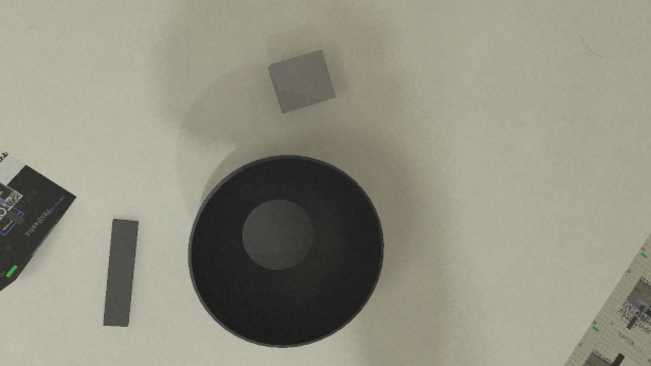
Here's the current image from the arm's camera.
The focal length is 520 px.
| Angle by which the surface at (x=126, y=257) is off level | 0 degrees |
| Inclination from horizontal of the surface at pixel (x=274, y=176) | 49 degrees |
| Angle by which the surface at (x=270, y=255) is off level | 0 degrees |
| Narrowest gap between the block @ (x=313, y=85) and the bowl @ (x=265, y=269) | 36 mm |
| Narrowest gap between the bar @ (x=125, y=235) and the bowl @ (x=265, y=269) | 53 mm |
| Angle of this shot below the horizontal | 77 degrees |
